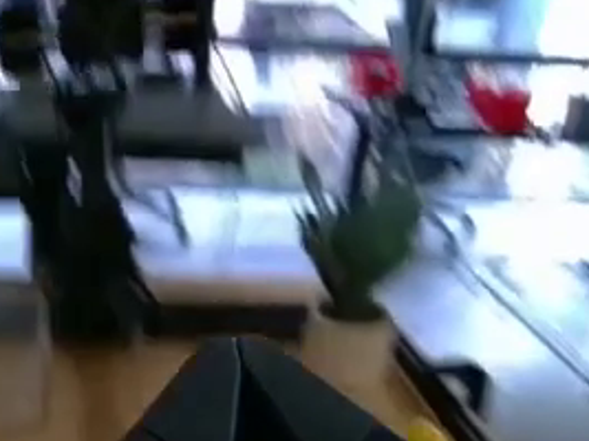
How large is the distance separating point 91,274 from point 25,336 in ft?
0.349

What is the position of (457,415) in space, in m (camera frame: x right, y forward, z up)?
(0.164, 0.772, -0.202)

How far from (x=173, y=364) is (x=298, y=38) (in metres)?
2.617

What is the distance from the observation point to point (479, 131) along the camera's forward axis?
282.8 centimetres

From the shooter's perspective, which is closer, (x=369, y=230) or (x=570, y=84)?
(x=369, y=230)

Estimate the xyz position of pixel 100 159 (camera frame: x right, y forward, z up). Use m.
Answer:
(-0.230, 0.825, 0.072)

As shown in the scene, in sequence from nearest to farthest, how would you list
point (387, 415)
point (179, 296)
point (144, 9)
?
1. point (144, 9)
2. point (387, 415)
3. point (179, 296)

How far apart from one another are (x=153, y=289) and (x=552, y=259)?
329.9cm

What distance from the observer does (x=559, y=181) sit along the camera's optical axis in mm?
3833

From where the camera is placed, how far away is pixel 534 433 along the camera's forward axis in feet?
7.895

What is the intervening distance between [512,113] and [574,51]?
944 mm

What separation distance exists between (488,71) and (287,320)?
2.841 meters

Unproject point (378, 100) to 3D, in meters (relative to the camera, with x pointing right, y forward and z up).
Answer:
(0.304, 2.865, 0.458)

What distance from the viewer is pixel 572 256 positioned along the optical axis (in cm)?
387.7

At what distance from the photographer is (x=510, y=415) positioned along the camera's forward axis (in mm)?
2480

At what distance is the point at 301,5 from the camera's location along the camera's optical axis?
3.186 m

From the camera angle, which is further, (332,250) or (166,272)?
(166,272)

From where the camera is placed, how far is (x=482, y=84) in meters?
2.907

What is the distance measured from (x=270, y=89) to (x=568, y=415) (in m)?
1.689

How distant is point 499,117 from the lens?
9.308 ft

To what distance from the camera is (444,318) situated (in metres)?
3.071

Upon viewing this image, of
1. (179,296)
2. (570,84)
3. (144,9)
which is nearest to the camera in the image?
(144,9)
